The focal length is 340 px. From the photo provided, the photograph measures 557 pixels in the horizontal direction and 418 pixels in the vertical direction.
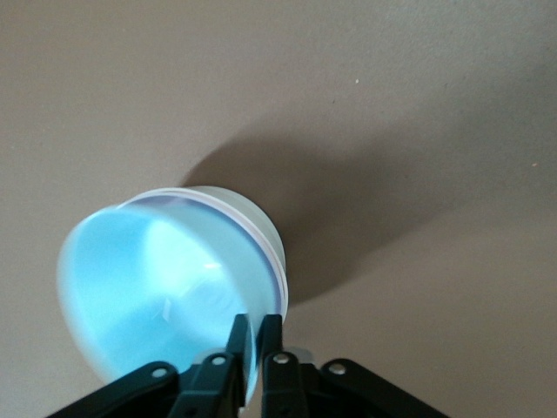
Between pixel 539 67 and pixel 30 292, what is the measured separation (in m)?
0.392

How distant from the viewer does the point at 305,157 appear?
20.1cm

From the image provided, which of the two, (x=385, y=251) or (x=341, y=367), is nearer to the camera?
(x=341, y=367)

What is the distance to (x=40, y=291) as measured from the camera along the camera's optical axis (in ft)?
0.944

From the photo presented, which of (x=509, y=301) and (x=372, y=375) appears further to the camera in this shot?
(x=509, y=301)

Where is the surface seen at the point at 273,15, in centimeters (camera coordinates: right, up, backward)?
(-0.4, 10.4, -17.9)

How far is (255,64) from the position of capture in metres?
0.190

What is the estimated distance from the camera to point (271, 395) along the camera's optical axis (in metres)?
0.091

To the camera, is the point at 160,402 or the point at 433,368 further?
the point at 433,368

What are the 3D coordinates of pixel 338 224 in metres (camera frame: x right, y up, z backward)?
(0.036, -0.009, -0.210)

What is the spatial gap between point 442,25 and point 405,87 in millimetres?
32

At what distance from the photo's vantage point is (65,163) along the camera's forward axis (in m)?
0.240

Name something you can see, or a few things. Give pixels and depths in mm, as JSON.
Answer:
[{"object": "white bowl", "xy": [265, 235], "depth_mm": 182}]

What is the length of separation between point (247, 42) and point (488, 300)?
0.688 ft

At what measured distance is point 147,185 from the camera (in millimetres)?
230

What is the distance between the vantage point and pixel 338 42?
0.176m

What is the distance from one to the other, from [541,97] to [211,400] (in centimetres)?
19.6

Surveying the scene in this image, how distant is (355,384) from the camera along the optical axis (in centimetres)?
10.1
